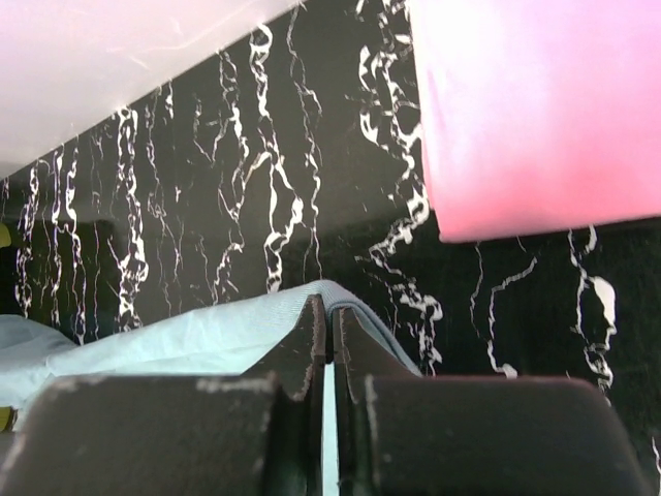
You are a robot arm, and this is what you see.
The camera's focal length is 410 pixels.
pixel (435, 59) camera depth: 25 centimeters.
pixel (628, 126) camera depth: 20 centimeters.
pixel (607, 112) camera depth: 20 centimeters.
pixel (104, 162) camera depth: 50 centimeters.
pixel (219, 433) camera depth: 3 centimeters.
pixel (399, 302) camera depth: 29 centimeters.
